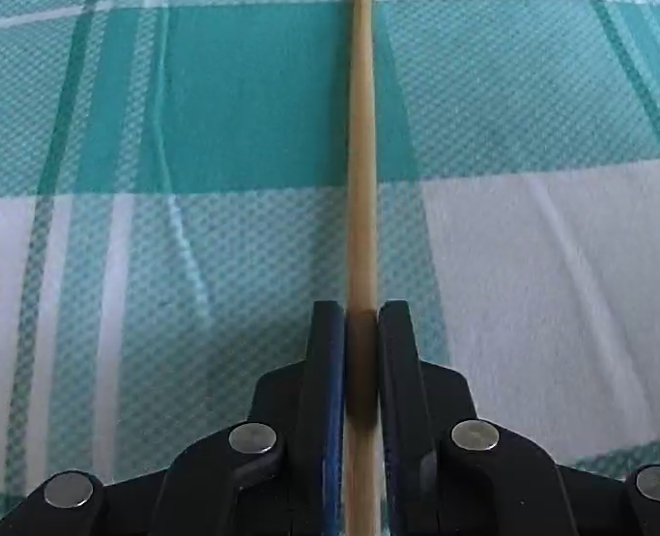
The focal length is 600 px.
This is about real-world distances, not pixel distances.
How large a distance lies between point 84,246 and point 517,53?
0.137m

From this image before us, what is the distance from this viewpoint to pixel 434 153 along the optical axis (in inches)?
6.01

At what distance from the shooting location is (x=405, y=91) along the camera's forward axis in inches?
6.36

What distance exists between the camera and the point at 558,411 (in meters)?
0.124

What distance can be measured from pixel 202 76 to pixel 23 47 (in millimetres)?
64

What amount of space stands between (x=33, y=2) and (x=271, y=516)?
186mm

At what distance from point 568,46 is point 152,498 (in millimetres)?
172

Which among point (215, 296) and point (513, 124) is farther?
point (513, 124)

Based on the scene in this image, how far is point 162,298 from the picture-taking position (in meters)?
0.133

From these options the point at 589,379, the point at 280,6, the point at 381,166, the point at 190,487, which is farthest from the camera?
the point at 280,6

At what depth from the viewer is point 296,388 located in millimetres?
99

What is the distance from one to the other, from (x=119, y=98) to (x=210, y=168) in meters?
0.037

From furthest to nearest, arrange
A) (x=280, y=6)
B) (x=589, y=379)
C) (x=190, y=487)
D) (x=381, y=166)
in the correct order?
(x=280, y=6)
(x=381, y=166)
(x=589, y=379)
(x=190, y=487)

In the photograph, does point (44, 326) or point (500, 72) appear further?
point (500, 72)

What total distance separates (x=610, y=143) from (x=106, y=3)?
0.542ft

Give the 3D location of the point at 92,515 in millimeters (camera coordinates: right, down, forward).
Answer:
(-31, 33, 69)

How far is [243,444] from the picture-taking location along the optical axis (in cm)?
8.2

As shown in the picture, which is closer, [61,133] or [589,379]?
[589,379]

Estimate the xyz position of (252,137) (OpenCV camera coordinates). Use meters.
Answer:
(-0.020, -0.034, 0.153)

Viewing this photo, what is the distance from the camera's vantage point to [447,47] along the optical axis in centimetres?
17.0

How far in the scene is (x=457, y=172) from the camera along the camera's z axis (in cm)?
15.0

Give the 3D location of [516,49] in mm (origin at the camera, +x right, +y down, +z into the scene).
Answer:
(58, -67, 170)

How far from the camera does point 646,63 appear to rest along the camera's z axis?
17.0 cm
